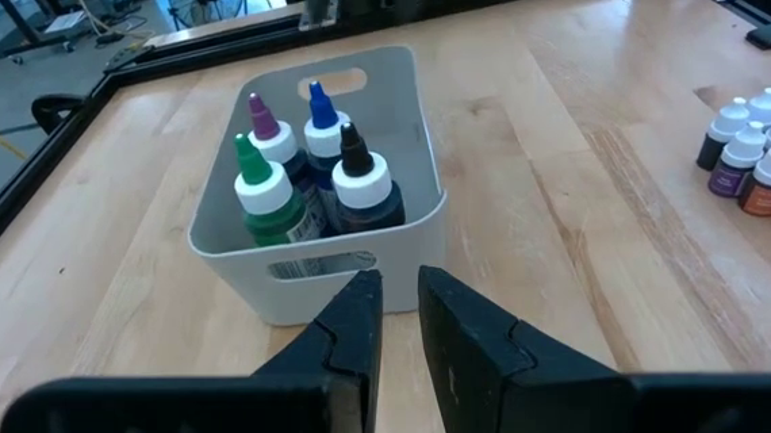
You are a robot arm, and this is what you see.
1. Quick sanity check: is the purple-tipped bottle at [272, 135] closer than 8 centimeters to the end effector tips?
nope
